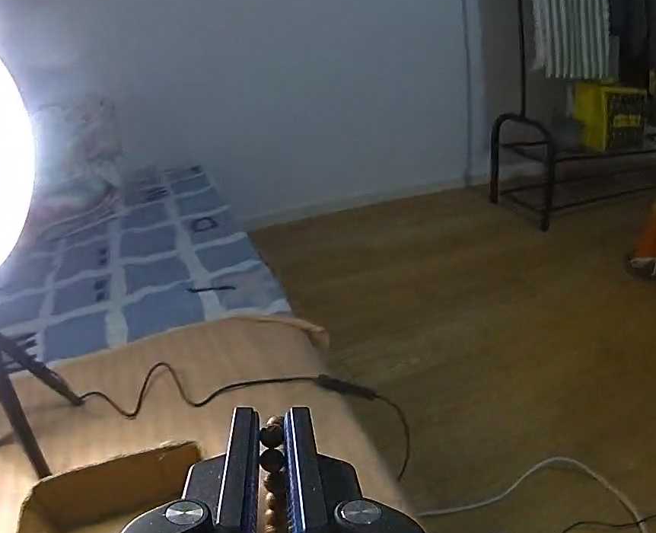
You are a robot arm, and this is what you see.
From the camera's viewpoint, the closer of the surface at (416, 199) and the surface at (486, 276) is the surface at (486, 276).
The surface at (514, 343) appears at a camera distance of 1.1 metres.
Between the surface at (383, 426) and the surface at (463, 336), the one more in the foreground is the surface at (383, 426).
The estimated depth of the surface at (412, 156) from the camera is 1.9 metres.
The camera sees the surface at (585, 1) at a depth of 1.4 metres.
The Euclidean distance from the surface at (585, 1) to the surface at (463, 336) measures 1.4 metres.
A straight line from the surface at (514, 343) to the surface at (486, 276) would be 0.3 metres long.
The straight-line distance between the surface at (416, 199) and the surface at (412, 156) is 0.2 metres.
